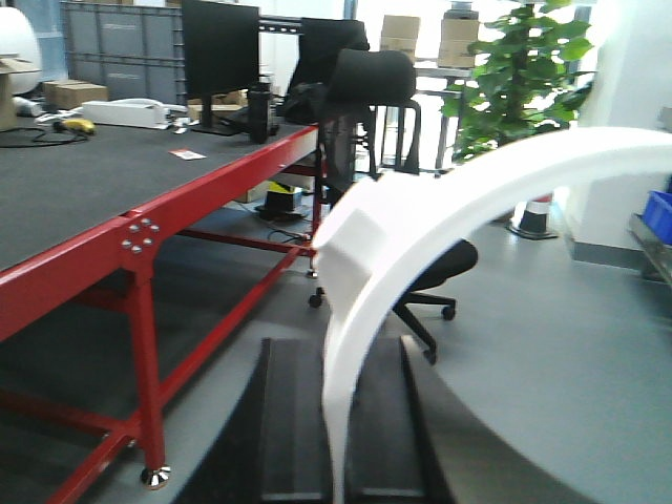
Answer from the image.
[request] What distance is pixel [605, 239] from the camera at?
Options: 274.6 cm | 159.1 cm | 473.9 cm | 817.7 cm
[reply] 274.6 cm
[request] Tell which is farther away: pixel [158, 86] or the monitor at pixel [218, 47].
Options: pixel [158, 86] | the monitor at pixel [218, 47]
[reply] pixel [158, 86]
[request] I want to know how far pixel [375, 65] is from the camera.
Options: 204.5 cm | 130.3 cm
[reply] 204.5 cm
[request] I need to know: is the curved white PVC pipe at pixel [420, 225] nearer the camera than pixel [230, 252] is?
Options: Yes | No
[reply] Yes
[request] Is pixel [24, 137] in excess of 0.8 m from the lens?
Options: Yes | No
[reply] Yes
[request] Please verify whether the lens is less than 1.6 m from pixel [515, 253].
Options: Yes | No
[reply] No
